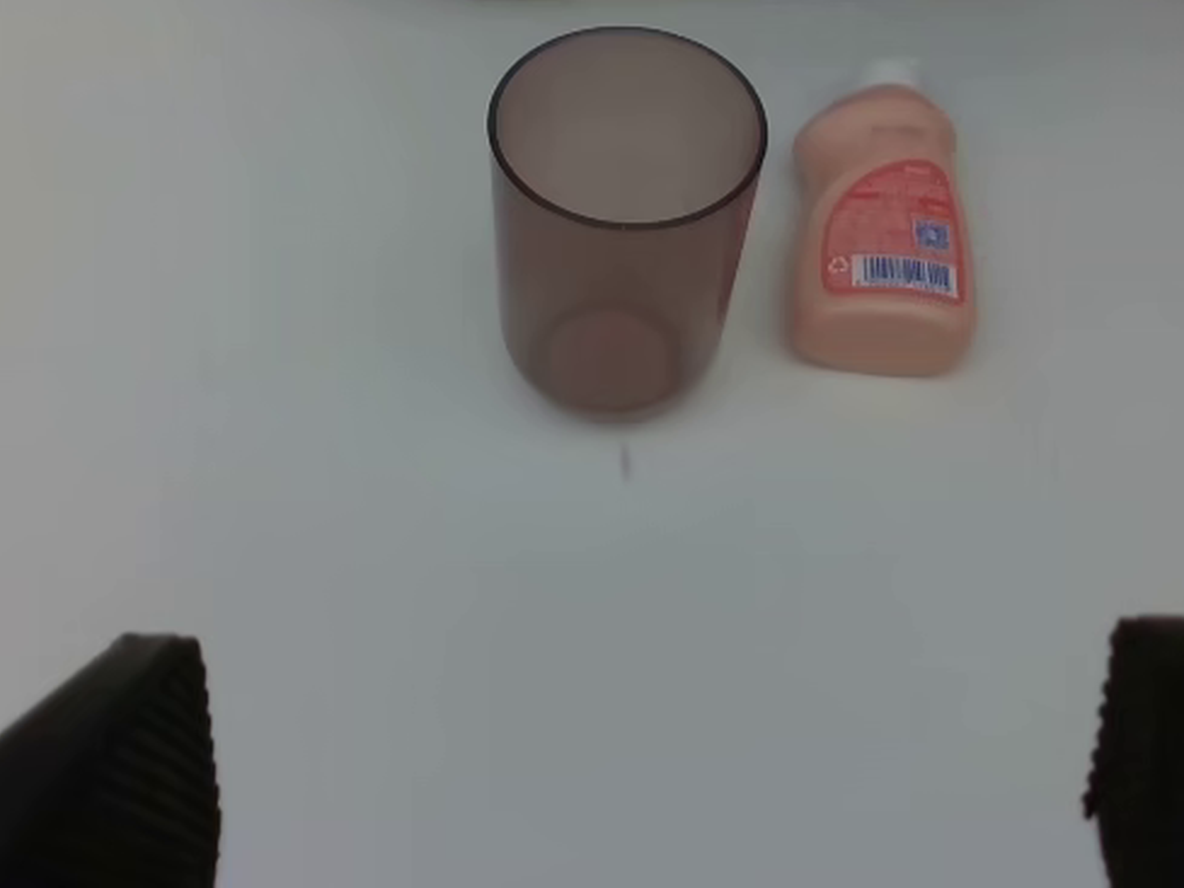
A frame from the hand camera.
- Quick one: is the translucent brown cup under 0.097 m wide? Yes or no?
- yes
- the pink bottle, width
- 0.047 m
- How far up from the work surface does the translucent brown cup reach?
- 0.097 m
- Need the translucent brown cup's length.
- 0.109 m
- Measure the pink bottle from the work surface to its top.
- 0.031 m
